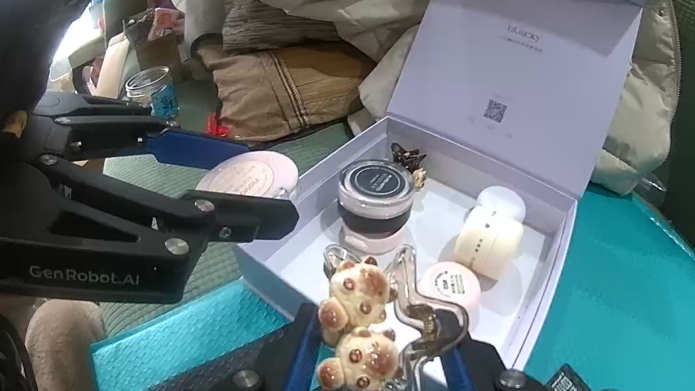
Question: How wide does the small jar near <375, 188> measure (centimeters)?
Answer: 6.2 centimeters

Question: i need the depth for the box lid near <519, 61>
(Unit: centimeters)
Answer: 29.3 centimeters

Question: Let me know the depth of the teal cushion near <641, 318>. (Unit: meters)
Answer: 0.263 meters

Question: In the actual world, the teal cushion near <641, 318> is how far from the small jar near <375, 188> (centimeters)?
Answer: 29.4 centimeters

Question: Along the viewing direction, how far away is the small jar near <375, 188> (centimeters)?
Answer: 28.3 centimeters

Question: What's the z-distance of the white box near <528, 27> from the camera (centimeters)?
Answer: 28.2 centimeters

